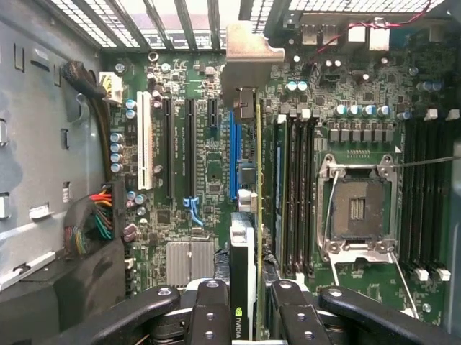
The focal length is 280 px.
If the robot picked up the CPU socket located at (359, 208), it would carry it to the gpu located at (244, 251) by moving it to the left in the frame.
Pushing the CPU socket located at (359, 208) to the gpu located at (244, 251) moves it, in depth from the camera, closer
